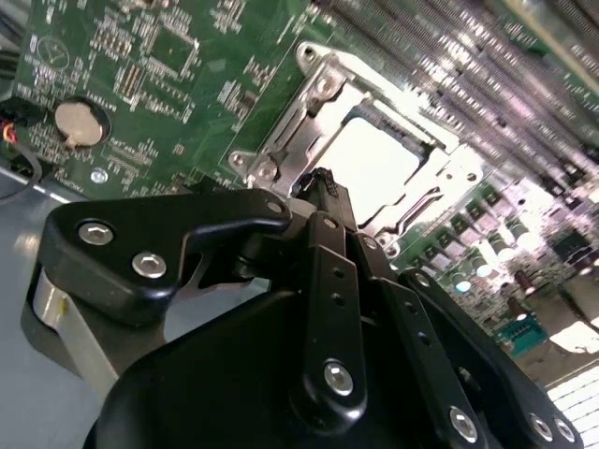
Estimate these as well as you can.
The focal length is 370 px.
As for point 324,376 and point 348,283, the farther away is point 348,283.
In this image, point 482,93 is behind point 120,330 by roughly 80mm.
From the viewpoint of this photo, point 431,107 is 156mm away.
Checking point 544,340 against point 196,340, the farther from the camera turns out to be point 544,340.
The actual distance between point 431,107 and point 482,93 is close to 20mm.
